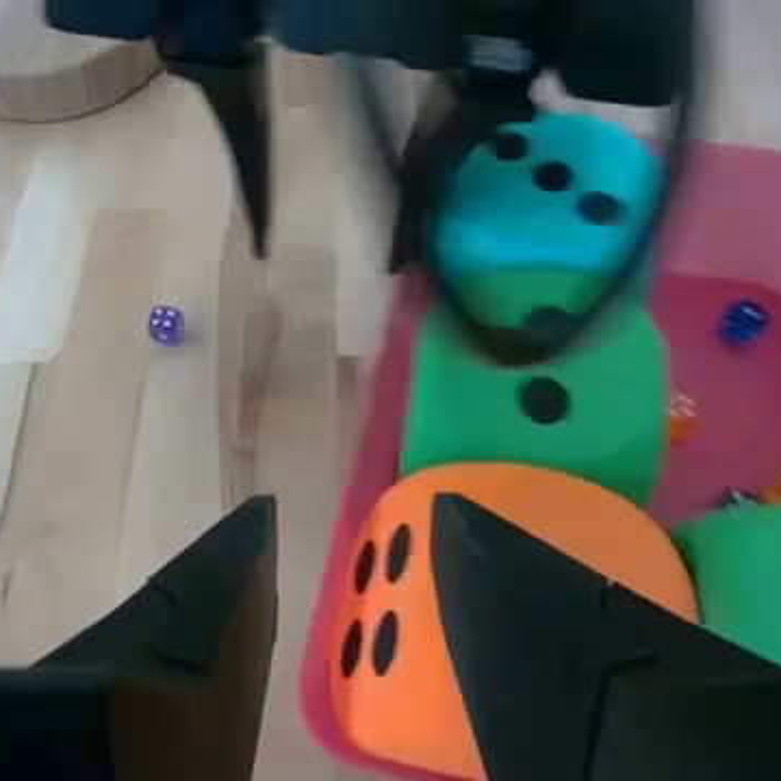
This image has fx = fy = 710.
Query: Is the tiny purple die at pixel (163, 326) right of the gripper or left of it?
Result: left
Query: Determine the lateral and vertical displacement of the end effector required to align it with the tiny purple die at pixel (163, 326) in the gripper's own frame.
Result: 7.1 cm to the left / 2.5 cm down
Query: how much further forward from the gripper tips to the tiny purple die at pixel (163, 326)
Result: approximately 22.1 cm
